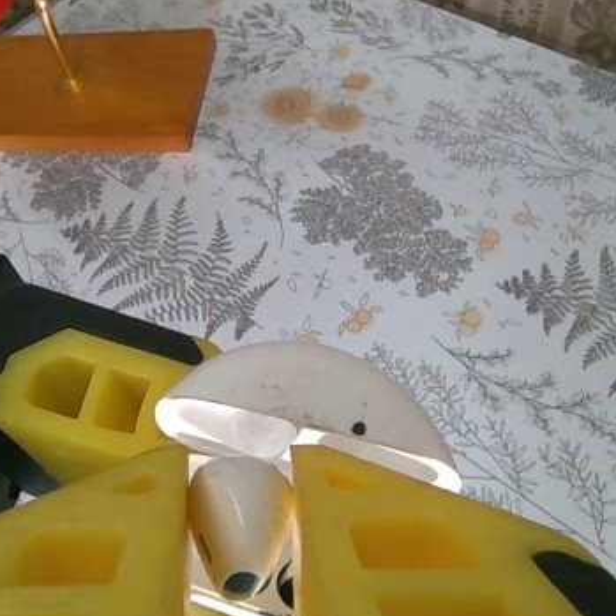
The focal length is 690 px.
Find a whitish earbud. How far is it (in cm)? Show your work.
Position in the image: (239, 510)
Edges: (240, 458), (240, 599)
Apparent size = 599 - 458 = 141 px
Actual size ≈ 1.6 cm
Distance from the camera = focal length * actual size / apparent size = 690 * 1.6 / 141 = 7.8 cm
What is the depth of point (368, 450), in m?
0.100
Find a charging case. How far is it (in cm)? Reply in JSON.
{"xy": [258, 399], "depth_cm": 10.1}
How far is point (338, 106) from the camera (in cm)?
51.5
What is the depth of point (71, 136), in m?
0.520
